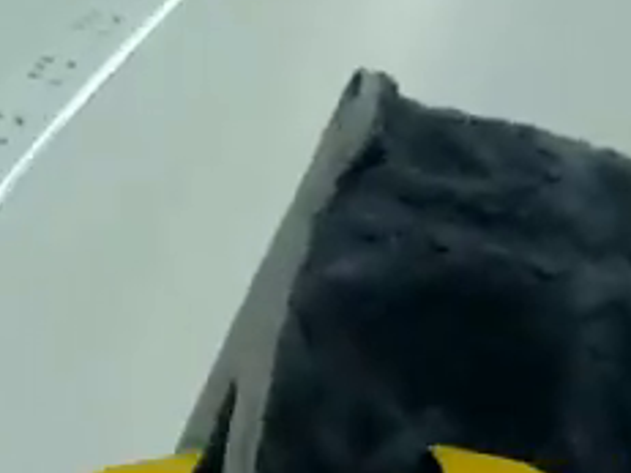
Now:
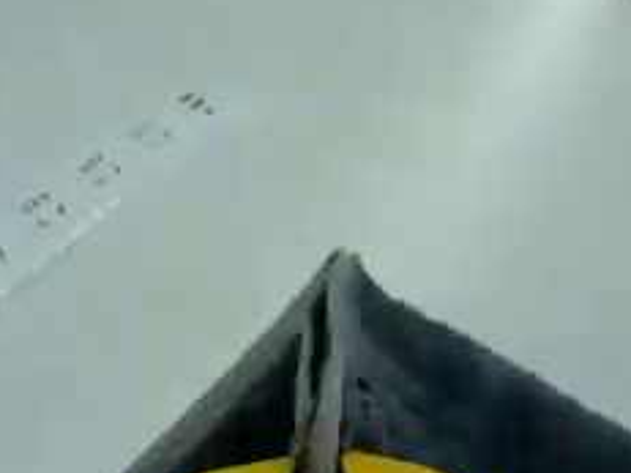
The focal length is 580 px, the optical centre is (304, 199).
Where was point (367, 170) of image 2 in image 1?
[337, 8]
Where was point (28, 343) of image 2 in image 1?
[21, 273]
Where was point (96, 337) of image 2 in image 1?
[102, 240]
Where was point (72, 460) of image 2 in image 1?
[120, 393]
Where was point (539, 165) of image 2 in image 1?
out of view
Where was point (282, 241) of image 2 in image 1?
[277, 88]
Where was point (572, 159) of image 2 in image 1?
out of view
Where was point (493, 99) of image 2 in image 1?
out of view
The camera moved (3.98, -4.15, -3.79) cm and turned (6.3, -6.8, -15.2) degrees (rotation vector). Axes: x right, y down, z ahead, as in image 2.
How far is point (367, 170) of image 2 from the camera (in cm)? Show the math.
Same point in image 1: (337, 8)
Lens distortion: too large to triangulate
Depth by eye ~ 35.3 cm
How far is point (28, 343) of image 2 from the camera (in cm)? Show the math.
Same point in image 1: (21, 273)
Lens distortion: too large to triangulate
Depth by eye ~ 23.3 cm
